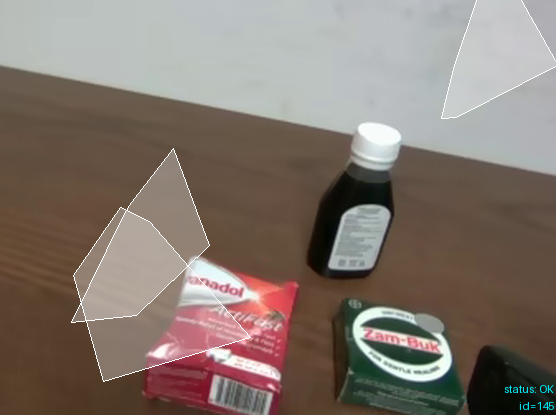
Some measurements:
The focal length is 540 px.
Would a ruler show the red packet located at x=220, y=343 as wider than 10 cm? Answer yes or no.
no
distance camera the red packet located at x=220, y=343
Somewhere near 27.4 cm.
